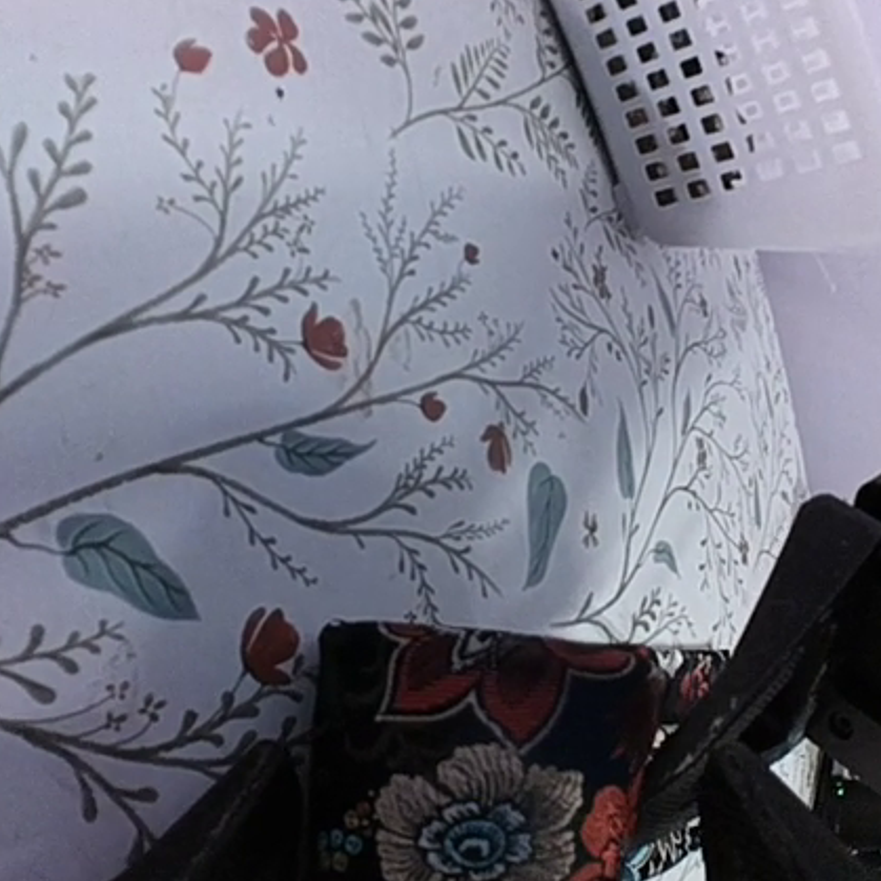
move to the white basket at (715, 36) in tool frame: right: 2.8 inches, up: 4.4 inches, forward: 7.0 inches
